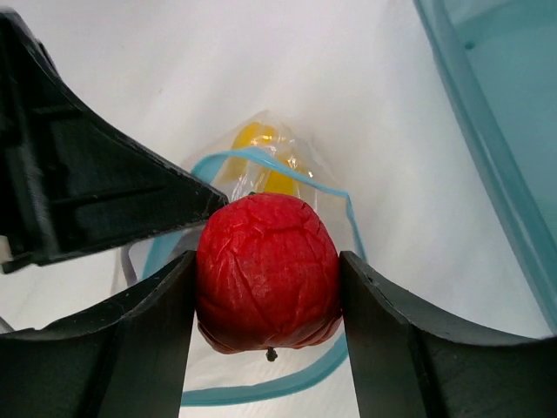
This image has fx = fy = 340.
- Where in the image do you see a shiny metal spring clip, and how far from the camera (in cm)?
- This image doesn't seem to have a shiny metal spring clip in it.
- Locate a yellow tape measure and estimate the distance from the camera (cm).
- This image doesn't seem to have a yellow tape measure in it.
